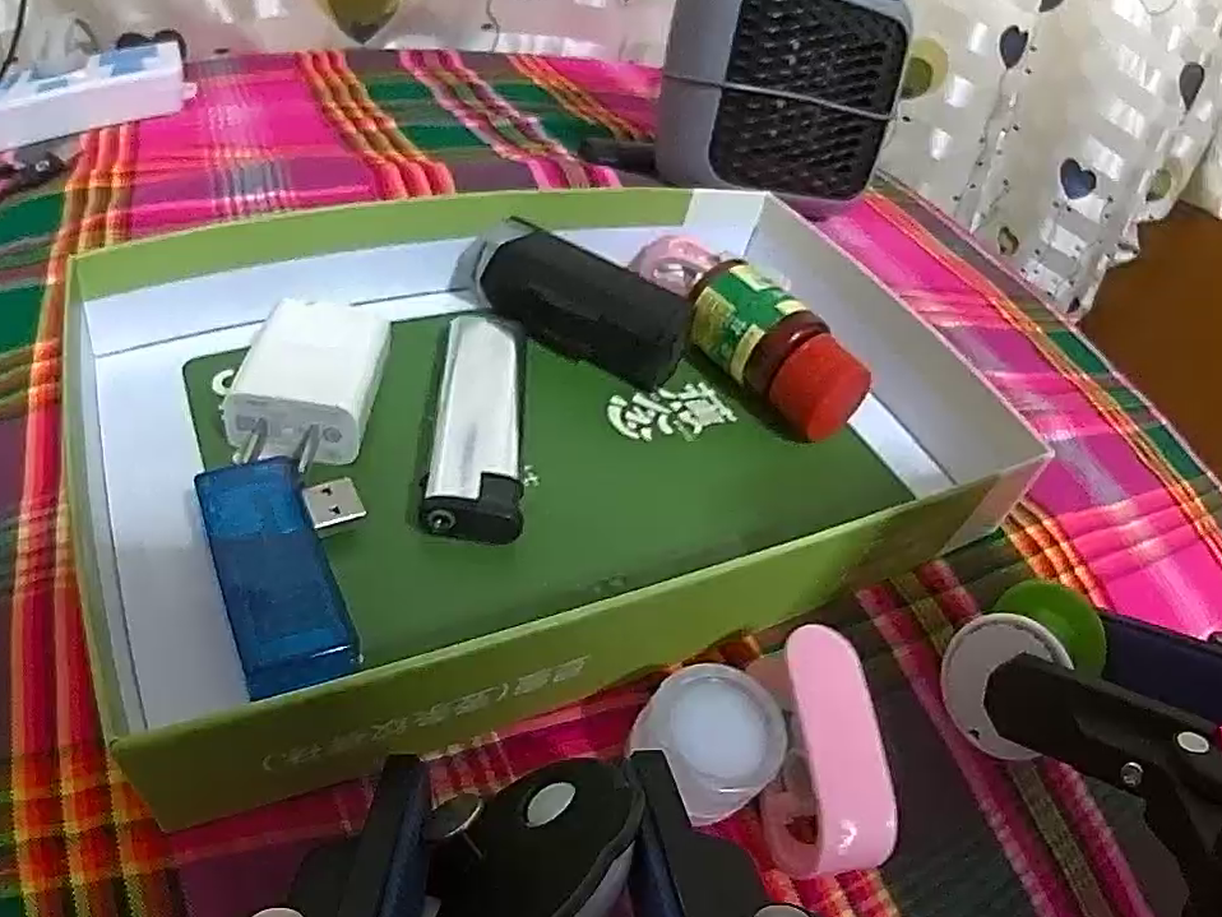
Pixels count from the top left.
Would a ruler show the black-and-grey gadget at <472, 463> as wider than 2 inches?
Nope
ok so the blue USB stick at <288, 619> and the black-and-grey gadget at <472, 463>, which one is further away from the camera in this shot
The black-and-grey gadget
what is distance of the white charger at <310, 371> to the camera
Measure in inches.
7 inches
